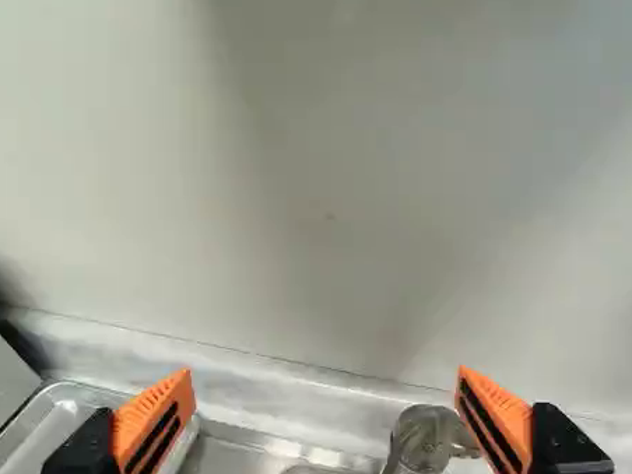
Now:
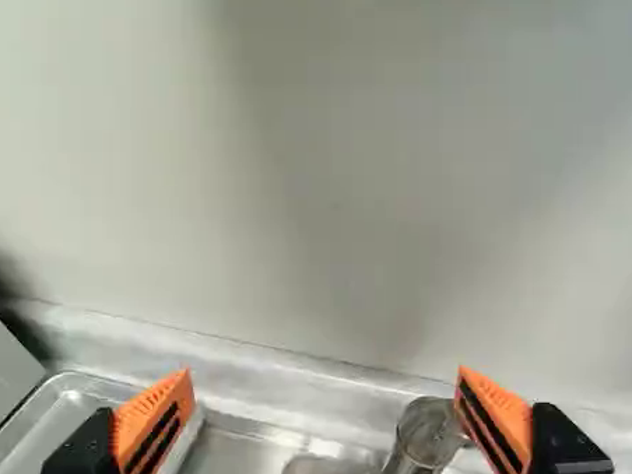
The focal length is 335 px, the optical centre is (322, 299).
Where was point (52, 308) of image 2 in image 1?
[47, 317]
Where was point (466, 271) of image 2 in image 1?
[458, 280]
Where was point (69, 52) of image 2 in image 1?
[65, 67]
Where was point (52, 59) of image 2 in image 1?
[48, 73]
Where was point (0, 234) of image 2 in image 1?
out of view
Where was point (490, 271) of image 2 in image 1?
[481, 280]
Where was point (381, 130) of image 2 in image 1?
[371, 142]
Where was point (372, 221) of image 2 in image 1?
[365, 231]
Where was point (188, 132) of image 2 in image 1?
[182, 144]
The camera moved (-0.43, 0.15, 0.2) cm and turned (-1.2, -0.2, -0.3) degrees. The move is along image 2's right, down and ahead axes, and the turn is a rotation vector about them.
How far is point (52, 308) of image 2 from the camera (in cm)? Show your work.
Same point in image 1: (47, 317)
Lens distortion: small
Without the rotation = (47, 317) rotated by (1.2, 0.2, 0.3) degrees = (49, 308)
Shift in x = 49 − 52 = -3 px, too small to triangulate
Depth by eye ≈ 45.9 cm
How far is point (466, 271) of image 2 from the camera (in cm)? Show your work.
Same point in image 1: (458, 280)
Lens distortion: small
Without the rotation = (458, 280) rotated by (1.2, 0.2, 0.3) degrees = (460, 274)
Shift in x = 460 − 466 = -6 px, too small to triangulate
Depth by eye ≈ 28.4 cm
